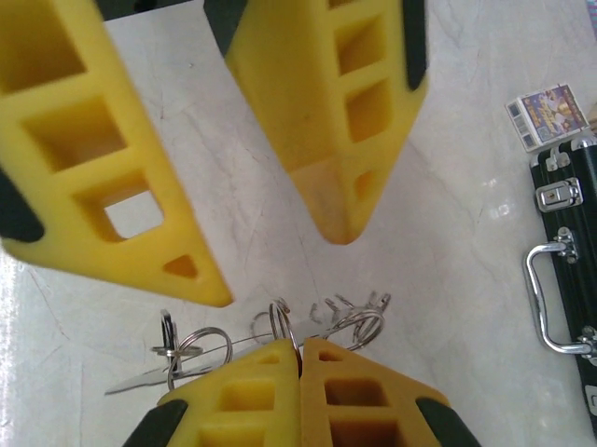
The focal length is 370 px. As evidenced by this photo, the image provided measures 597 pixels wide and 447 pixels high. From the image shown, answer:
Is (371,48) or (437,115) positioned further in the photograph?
(437,115)

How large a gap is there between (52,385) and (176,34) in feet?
0.91

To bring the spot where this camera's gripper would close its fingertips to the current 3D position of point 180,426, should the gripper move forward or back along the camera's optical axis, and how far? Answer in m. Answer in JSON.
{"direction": "back", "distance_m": 0.035}

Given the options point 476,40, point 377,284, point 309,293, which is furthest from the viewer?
point 476,40

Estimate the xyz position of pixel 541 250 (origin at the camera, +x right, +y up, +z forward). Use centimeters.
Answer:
(24.3, -2.5, 35.7)

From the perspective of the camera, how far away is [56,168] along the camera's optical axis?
0.05 metres

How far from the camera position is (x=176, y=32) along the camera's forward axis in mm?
305

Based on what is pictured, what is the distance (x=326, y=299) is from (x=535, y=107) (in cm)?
31.7

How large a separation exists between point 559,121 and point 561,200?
0.11 m

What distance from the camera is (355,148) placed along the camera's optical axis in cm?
7.3

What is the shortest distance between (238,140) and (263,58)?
0.735 ft

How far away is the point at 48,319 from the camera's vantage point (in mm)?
236

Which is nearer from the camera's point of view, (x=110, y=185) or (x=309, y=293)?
(x=110, y=185)

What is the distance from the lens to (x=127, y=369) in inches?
9.59

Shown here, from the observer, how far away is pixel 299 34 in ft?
0.22

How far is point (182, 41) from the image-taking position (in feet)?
1.00

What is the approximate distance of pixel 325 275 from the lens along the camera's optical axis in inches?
11.84

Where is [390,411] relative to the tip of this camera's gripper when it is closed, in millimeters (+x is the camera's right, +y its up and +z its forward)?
(14, 5, -33)

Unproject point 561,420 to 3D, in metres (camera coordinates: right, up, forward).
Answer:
(0.251, -0.184, 0.342)

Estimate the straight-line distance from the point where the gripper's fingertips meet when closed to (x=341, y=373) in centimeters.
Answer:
2.3

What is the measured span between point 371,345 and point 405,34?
0.892ft

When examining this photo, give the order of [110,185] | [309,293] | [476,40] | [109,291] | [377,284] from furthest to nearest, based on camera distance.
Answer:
[476,40]
[377,284]
[309,293]
[109,291]
[110,185]

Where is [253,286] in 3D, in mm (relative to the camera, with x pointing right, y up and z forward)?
(-31, -47, 281)

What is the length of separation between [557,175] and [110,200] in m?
0.42

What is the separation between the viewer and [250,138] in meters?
0.30

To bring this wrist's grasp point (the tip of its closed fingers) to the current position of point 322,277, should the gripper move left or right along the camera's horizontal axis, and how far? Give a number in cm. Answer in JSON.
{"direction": "right", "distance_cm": 2.1}
